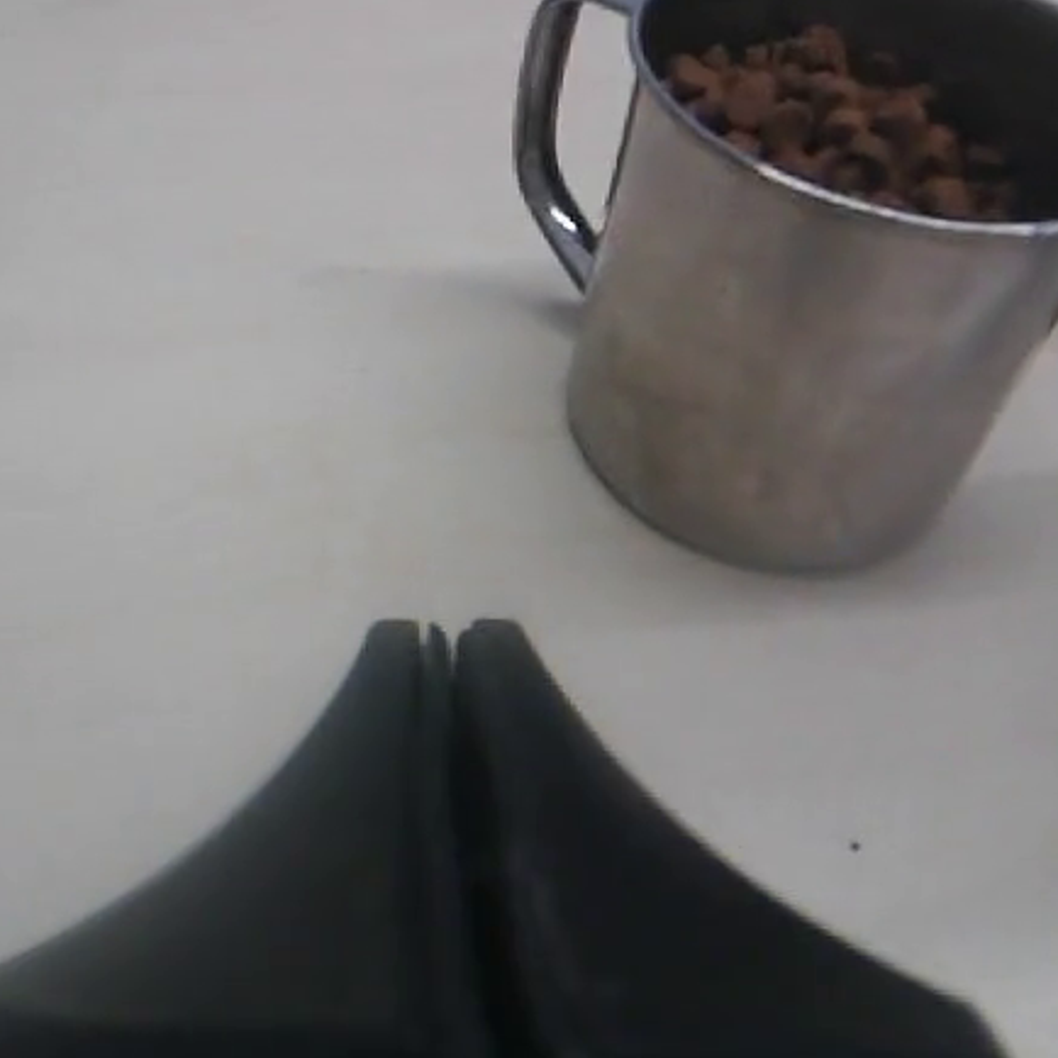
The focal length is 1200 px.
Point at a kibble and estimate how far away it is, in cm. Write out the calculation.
Location: (810, 103)
Endpoints: (703, 52), (1024, 199)
Size in the image = √((1024 − 703)² + (199 − 52)²) = 353 px
Real size ≈ 6.0 cm
Depth = focal length × real size ÷ size in the image = 1200 × 6.0 ÷ 353 = 20.4 cm
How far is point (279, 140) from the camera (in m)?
0.296
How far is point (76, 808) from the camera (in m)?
0.175
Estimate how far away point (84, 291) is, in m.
0.252
